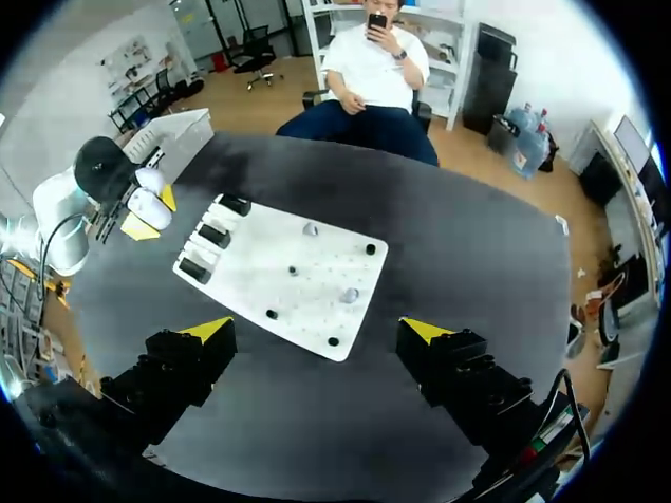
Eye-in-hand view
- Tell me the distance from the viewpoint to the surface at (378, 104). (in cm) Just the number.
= 81.4
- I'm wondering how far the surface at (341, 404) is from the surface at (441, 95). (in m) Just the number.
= 2.014
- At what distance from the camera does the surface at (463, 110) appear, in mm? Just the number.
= 1512
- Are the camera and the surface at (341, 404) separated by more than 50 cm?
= no
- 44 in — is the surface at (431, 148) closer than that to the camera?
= yes
